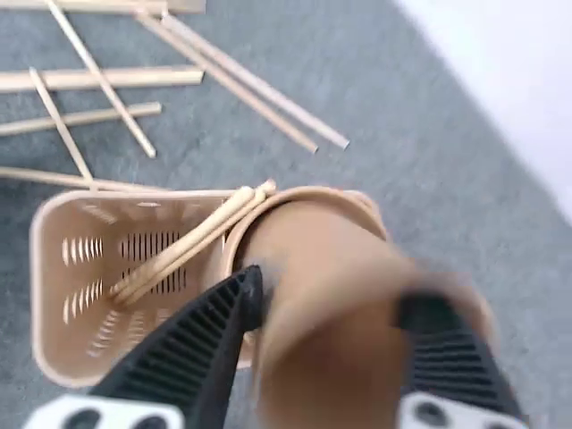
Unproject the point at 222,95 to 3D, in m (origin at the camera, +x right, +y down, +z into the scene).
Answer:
(-0.061, -0.104, 0.349)

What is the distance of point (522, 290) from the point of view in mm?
406

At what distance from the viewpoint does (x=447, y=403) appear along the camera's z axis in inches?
3.07

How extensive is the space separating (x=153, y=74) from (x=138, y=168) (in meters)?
0.080

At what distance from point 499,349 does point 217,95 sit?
1.152 ft

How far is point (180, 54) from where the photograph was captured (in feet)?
1.127

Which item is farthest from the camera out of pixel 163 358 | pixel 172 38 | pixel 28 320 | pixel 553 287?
pixel 553 287

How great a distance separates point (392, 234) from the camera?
0.374m

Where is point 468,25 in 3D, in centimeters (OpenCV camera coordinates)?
(17.0, -18.5, 39.4)

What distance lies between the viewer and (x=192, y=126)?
0.337 m

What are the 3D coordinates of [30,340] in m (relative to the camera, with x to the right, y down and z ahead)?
(-0.185, 0.088, 0.283)

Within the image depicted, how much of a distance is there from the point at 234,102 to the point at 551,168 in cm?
34.0

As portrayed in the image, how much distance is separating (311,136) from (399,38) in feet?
0.491

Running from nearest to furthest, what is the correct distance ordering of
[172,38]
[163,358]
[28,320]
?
[163,358]
[28,320]
[172,38]

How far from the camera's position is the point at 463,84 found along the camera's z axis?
42.7 centimetres

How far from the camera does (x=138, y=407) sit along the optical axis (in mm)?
75

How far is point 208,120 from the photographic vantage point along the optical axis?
0.342 metres

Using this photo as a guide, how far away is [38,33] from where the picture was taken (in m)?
0.310

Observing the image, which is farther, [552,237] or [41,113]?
[552,237]

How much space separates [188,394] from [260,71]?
0.326 metres

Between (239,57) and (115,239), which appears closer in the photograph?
(115,239)

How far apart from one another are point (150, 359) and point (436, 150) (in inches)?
14.65
